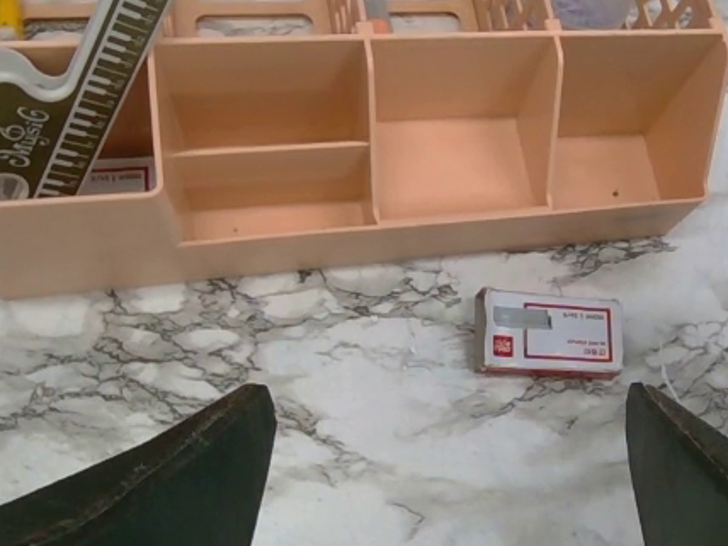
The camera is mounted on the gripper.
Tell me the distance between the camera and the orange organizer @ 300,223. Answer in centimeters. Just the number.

34.9

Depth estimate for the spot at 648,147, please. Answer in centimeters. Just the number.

39.0

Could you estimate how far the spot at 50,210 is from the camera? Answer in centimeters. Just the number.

27.0

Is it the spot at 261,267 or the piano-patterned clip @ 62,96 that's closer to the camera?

piano-patterned clip @ 62,96

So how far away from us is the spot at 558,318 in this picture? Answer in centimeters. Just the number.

33.8

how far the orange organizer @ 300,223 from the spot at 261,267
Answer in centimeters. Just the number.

2.7

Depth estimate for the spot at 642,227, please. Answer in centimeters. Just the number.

36.1

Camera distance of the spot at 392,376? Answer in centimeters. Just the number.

34.0

